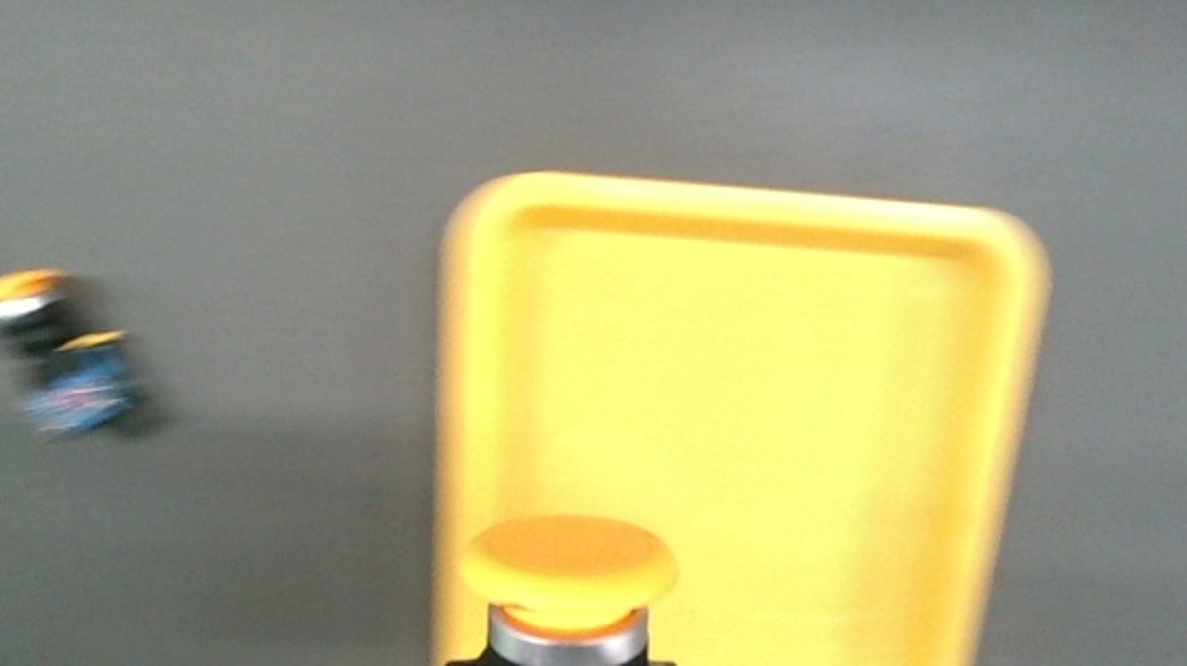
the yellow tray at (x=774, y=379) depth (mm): 409
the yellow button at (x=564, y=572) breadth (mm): 37
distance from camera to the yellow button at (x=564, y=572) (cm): 14.0
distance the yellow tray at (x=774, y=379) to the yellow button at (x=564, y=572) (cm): 29.0
